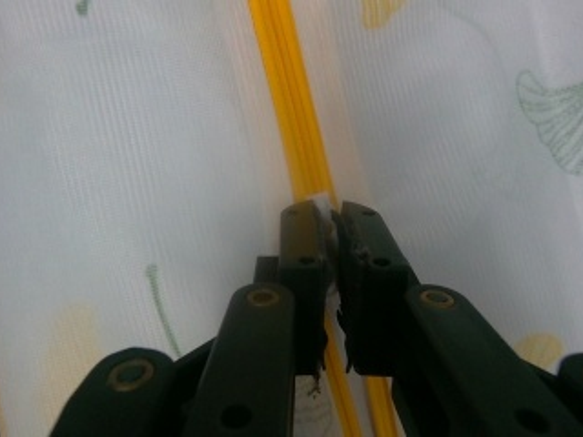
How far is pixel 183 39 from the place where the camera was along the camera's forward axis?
0.095 meters

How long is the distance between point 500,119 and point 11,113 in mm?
135

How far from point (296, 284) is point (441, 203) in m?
0.059

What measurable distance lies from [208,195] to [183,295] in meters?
0.026

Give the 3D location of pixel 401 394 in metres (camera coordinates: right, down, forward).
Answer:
(0.020, 0.033, 0.073)

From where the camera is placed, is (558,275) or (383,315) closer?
(383,315)

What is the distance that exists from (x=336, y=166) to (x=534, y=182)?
0.067m

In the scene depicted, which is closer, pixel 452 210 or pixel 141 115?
pixel 141 115

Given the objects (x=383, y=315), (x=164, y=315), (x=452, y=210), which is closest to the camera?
(x=383, y=315)

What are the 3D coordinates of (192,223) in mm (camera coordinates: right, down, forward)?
(-24, 1, 97)

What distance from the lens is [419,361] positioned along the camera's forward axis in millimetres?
64

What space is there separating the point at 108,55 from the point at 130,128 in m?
0.018

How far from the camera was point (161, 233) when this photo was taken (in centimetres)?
9.6

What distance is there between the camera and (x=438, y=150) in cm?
12.3

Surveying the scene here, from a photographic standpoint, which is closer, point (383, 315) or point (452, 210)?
point (383, 315)

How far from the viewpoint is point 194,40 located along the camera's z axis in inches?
3.78

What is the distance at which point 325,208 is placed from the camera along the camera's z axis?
99 mm

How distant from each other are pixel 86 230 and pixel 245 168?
41 millimetres

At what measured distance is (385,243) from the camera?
0.080 metres

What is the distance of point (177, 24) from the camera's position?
9.5 centimetres

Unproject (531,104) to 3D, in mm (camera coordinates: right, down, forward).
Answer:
(75, -36, 123)

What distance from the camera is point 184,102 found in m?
0.096

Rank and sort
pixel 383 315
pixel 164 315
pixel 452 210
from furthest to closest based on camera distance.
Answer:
pixel 452 210, pixel 164 315, pixel 383 315
